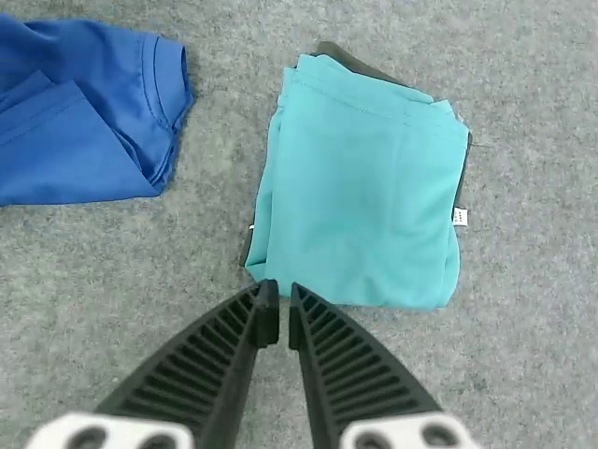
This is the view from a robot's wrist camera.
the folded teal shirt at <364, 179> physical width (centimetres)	14
